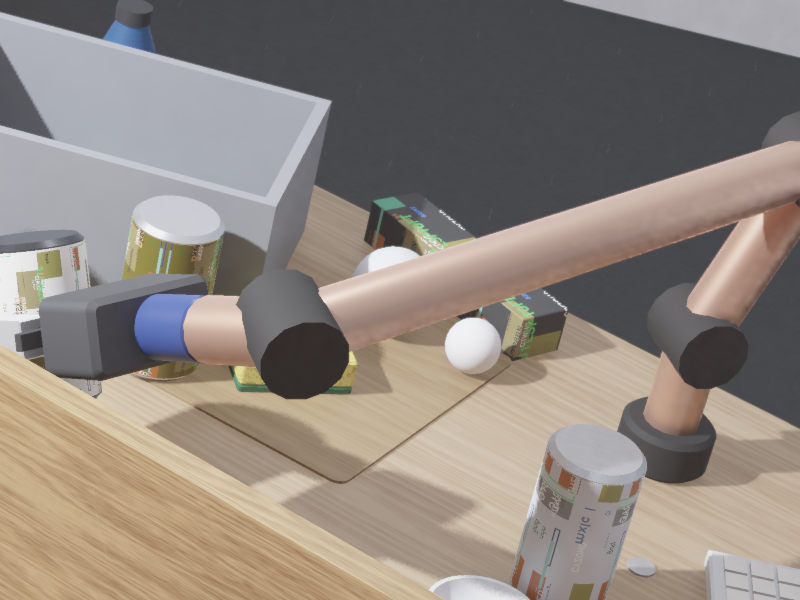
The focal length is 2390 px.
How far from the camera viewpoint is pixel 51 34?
1.92 metres

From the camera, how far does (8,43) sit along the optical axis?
6.347 feet

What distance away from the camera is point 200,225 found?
169.2 centimetres

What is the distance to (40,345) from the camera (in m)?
1.48

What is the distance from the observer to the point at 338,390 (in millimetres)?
1766

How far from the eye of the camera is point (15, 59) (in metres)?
1.94

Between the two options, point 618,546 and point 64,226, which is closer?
point 618,546

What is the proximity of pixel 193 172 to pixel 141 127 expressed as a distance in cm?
5.6

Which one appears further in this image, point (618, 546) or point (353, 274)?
point (353, 274)

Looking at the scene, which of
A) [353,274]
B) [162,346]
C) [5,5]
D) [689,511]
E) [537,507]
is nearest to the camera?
[162,346]

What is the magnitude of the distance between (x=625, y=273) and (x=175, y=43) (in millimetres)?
953

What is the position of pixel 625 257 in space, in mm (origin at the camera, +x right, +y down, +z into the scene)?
(147, -28, 1558)

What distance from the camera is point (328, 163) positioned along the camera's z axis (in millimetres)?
3954

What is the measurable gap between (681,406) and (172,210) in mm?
394

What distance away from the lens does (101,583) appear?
1258 mm

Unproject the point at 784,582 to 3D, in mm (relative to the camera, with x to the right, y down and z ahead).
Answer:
(265, 195, 1651)

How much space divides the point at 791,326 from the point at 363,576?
2712 mm
